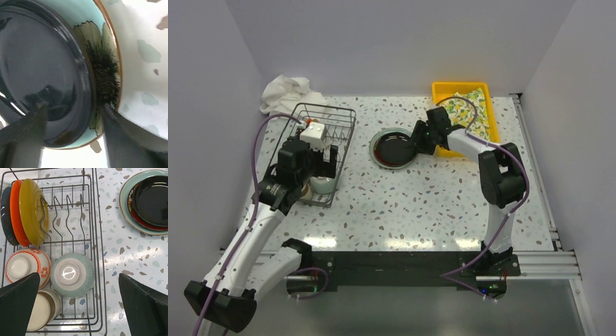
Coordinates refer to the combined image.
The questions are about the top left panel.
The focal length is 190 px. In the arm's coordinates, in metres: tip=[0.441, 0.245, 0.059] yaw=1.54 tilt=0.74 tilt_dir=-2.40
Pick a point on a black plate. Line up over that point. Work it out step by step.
Black plate: at (28, 63)
Spot straight below the gripper: (81, 101)
Gap right in the picture ≈ -0.067 m
Gap up in the picture ≈ 0.023 m
Picture right, in the arm's axes = (cos(yaw), sin(yaw)) = (cos(1.54), sin(1.54)) = (0.031, 1.000)
Picture up, in the arm's axes = (-sin(yaw), cos(yaw)) = (-1.000, 0.031)
Move = gap right · picture right + gap up · picture up = -0.067 · (0.031, 1.000) + 0.023 · (-1.000, 0.031) = (-0.025, -0.066) m
Goal = tip + move = (0.441, 0.245) + (-0.025, -0.066) = (0.416, 0.179) m
Length of the move = √((-0.025)² + (-0.066)²) = 0.071 m
Already lined up (within 0.02 m)? 0.071 ≥ 0.02, so no
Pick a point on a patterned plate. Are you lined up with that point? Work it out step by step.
Patterned plate: at (102, 59)
Spot straight below the gripper: (81, 101)
Gap right in the picture ≈ 0.010 m
Gap up in the picture ≈ 0.035 m
Picture right, in the arm's axes = (cos(yaw), sin(yaw)) = (cos(1.54), sin(1.54)) = (0.031, 1.000)
Picture up, in the arm's axes = (-sin(yaw), cos(yaw)) = (-1.000, 0.031)
Move = gap right · picture right + gap up · picture up = 0.010 · (0.031, 1.000) + 0.035 · (-1.000, 0.031) = (-0.035, 0.011) m
Goal = tip + move = (0.441, 0.245) + (-0.035, 0.011) = (0.406, 0.256) m
Length of the move = √((-0.035)² + 0.011²) = 0.037 m
Lined up (within 0.02 m)? 0.037 ≥ 0.02, so no
